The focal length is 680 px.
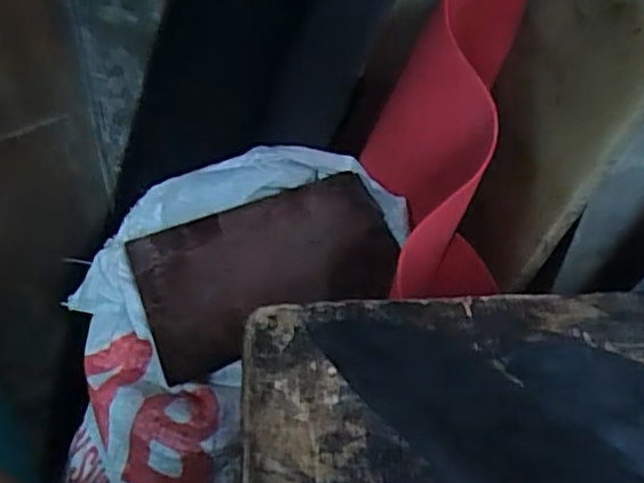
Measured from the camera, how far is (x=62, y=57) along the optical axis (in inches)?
32.08

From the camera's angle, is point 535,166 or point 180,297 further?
point 180,297

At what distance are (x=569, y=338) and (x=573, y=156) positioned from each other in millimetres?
217

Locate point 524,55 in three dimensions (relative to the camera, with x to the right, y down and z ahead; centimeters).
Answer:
(21.3, -19.6, 70.6)

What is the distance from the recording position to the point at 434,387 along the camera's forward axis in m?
0.364

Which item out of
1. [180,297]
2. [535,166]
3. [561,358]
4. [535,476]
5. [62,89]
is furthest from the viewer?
[62,89]

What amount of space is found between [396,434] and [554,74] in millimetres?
410

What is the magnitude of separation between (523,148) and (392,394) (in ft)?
1.269

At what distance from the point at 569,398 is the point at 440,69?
0.390 metres

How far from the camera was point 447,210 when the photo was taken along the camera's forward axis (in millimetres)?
590

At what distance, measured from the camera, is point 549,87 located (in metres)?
0.621

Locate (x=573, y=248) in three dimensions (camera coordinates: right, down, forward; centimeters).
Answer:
(24.7, 0.7, 66.6)

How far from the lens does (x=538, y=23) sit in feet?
2.274

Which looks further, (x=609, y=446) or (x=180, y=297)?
(x=180, y=297)

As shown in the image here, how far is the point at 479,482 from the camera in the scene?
327 millimetres

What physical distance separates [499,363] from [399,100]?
441 mm

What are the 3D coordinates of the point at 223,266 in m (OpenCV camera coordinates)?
(-0.109, 0.027, 0.762)

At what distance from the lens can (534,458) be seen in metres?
0.337

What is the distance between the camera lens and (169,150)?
958 mm

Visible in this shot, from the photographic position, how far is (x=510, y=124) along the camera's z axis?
70.3cm

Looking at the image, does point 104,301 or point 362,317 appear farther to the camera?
point 104,301

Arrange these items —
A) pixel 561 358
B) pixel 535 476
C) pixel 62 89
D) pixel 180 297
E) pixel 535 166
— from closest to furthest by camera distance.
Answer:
pixel 535 476 < pixel 561 358 < pixel 535 166 < pixel 180 297 < pixel 62 89

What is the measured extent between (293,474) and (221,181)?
52.4cm
